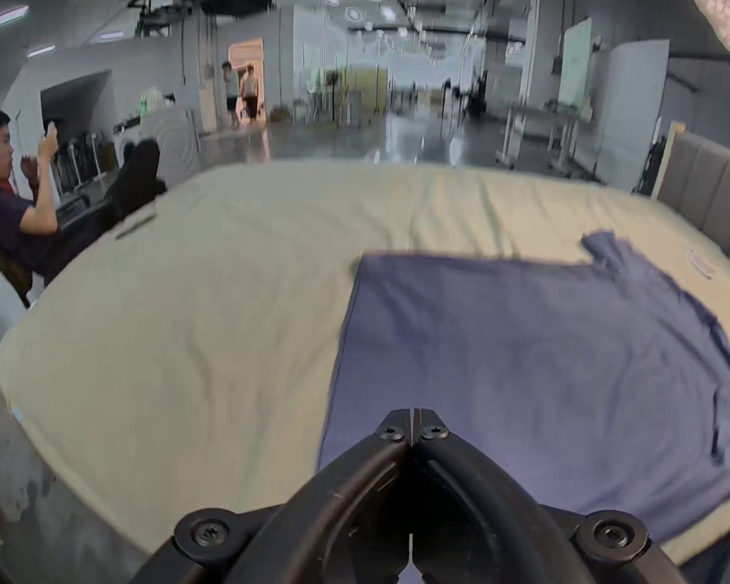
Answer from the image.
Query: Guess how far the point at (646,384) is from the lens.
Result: About 0.8 ft from the camera.
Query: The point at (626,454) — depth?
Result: I'd say 0.6 ft.
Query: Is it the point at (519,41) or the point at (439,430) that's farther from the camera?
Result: The point at (519,41).
